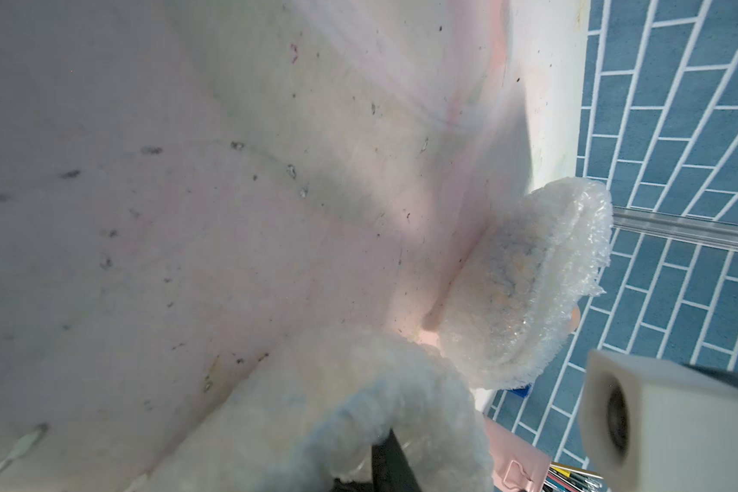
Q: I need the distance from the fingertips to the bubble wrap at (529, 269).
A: Approx. 0.170 metres.
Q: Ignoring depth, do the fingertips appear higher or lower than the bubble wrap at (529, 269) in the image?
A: Lower.
